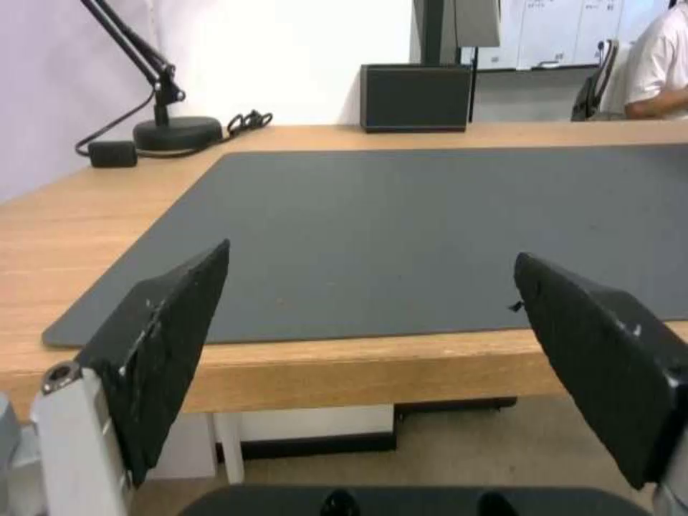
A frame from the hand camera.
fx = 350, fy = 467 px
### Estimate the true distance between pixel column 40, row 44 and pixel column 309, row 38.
approximately 0.543 m

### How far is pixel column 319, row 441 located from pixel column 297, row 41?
approximately 0.867 m

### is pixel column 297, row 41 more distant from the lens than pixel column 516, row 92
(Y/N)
N

